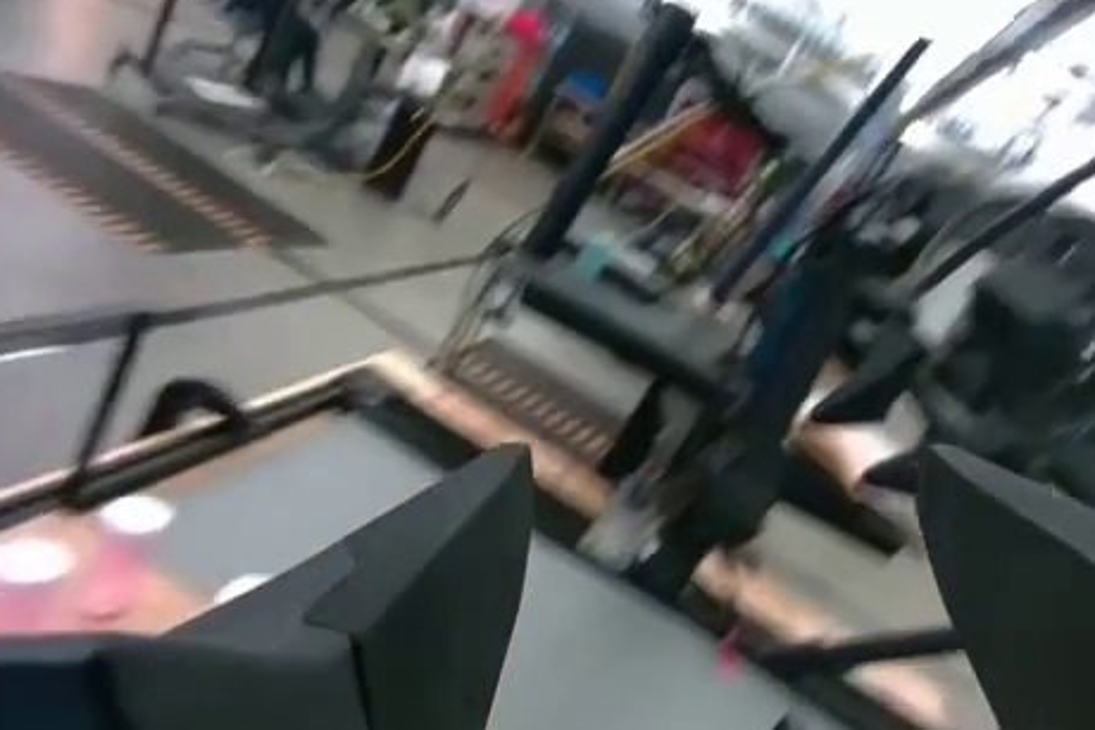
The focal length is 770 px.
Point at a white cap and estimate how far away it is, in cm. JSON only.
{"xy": [136, 514], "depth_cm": 38.3}
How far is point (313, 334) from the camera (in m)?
2.639
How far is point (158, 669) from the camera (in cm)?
3.9
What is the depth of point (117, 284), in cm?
232.5
